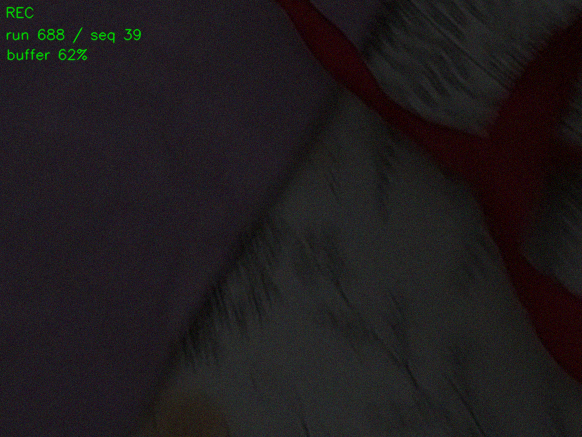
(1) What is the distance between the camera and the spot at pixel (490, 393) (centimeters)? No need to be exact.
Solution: 18 centimeters
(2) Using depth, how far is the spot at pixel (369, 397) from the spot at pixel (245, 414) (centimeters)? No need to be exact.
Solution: 4 centimeters
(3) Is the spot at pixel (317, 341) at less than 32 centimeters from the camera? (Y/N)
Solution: Y
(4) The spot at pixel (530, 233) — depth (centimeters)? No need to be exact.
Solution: 19 centimeters
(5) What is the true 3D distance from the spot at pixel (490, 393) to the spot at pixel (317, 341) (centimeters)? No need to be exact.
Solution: 5 centimeters
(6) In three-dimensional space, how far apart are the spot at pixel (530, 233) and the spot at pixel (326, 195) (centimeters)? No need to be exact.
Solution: 6 centimeters
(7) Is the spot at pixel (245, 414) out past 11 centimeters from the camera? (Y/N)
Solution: Y
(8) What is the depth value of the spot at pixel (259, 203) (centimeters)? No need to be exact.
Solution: 23 centimeters
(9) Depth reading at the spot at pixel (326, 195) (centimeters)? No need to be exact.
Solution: 22 centimeters
